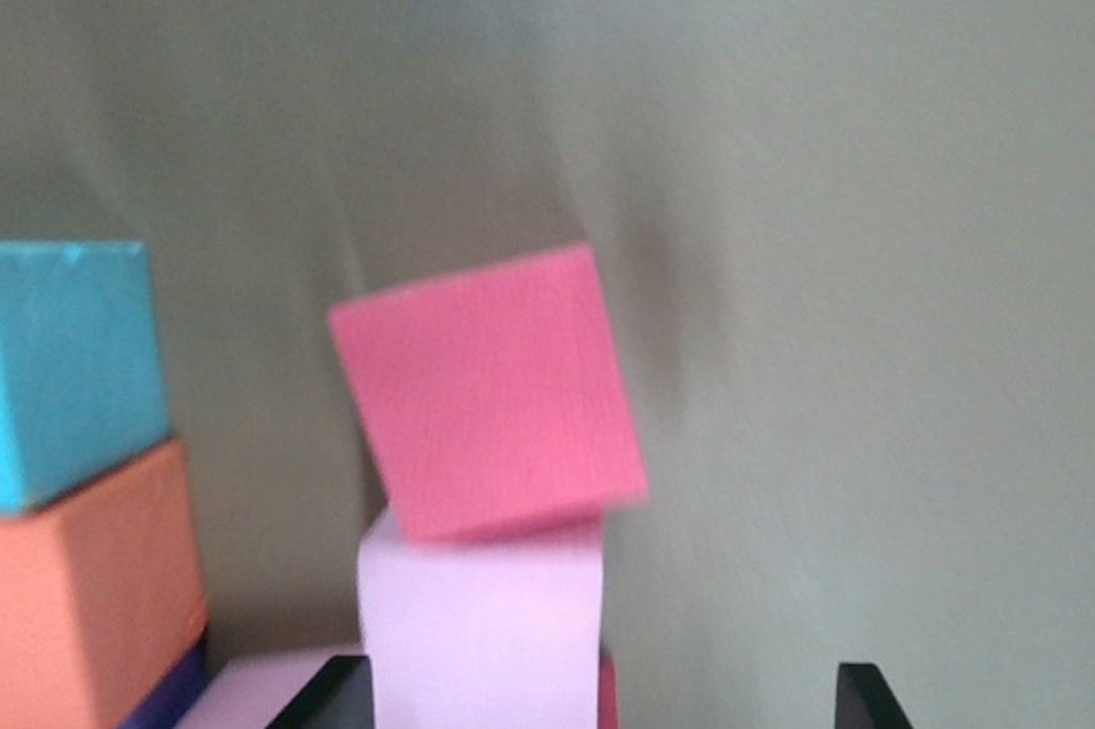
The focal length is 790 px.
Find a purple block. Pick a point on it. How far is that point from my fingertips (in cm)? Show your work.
Where the fingertips would meet: at (607, 702), depth ≈ 16.4 cm
Purple block: at (480, 634), depth ≈ 18.6 cm
Ahead = object depth - fingertip depth = 18.6 - 16.4 = 2.2 cm
Right of the fingertips ≈ -3.1 cm
Down from the fingertips ≈ -0.8 cm
Total distance = √(ahead² + right² + down²) = √(2.2² + (-3.1)² + (-0.8)²) = 3.9 cm
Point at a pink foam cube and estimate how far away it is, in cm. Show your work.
Pixel: (484, 380)
Edges: (458, 275), (520, 529)
Size in the image = √((520 - 458)² + (529 - 275)²) = 261 px
Real size ≈ 5.9 cm
Distance from the camera = focal length · real size / size in the image = 790 · 5.9 / 261 = 17.9 cm
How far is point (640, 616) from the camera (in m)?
0.260
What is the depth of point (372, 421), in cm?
17.3
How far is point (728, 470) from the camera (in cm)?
25.0
